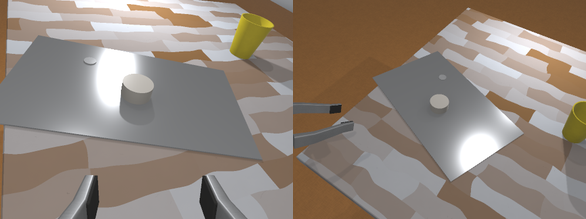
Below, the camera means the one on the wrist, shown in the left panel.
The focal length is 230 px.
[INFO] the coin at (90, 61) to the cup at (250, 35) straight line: 0.41 m
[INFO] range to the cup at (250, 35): 0.61 m
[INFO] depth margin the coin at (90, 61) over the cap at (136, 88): 0.08 m
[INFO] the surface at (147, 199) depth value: 0.29 m
